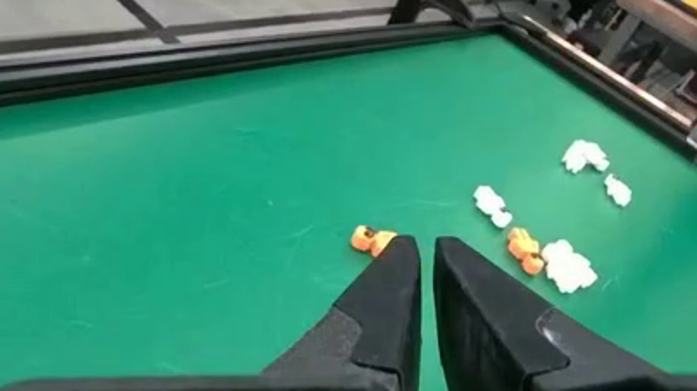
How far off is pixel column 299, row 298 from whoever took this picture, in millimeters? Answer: 283 mm
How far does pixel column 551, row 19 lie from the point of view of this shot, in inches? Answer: 138.1 in
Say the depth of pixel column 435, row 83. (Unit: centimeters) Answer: 54.8 cm
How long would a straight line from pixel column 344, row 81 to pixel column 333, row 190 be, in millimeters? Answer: 153 mm
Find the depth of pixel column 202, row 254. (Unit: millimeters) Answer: 283 mm
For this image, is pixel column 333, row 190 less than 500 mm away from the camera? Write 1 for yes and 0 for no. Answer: 1
